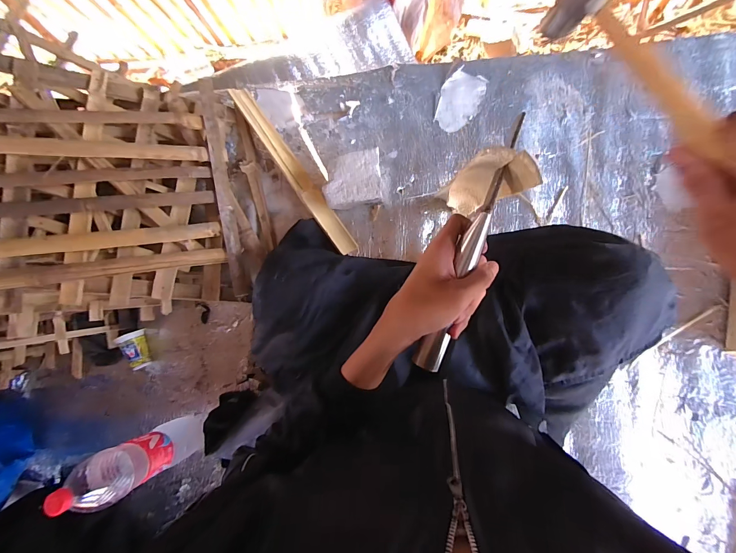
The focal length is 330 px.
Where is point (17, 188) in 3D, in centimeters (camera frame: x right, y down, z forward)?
(-70.5, -17.7, 65.4)

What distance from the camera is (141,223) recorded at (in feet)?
2.43

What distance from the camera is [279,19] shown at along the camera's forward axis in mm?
1509

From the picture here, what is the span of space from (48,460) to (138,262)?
56.4 cm

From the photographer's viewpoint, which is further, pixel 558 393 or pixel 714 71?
pixel 714 71

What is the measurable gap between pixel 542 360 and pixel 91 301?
0.91 metres

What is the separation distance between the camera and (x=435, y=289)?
1.045 feet

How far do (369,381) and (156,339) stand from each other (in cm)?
68.8

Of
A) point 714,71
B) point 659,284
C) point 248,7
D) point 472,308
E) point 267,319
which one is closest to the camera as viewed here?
point 472,308

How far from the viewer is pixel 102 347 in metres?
0.81

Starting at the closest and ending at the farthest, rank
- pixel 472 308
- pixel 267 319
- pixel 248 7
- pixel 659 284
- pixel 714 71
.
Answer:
pixel 472 308 < pixel 659 284 < pixel 267 319 < pixel 714 71 < pixel 248 7

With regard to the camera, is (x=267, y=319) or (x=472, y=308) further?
(x=267, y=319)

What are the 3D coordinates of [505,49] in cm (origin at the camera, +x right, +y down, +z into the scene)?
(55.8, -92.0, 132.5)

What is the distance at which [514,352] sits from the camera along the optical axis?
1.689ft

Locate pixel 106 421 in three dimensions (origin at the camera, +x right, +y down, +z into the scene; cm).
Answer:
(-63.9, 35.4, 79.7)

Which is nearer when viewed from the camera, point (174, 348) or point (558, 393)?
point (558, 393)

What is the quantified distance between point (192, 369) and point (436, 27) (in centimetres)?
142.2

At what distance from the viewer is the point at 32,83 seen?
27.24 inches

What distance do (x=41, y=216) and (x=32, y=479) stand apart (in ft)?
2.06

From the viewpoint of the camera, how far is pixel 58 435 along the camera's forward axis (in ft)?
2.60

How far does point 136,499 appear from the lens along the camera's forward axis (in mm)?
724

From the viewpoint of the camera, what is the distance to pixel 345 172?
0.73 metres

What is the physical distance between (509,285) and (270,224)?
0.57m
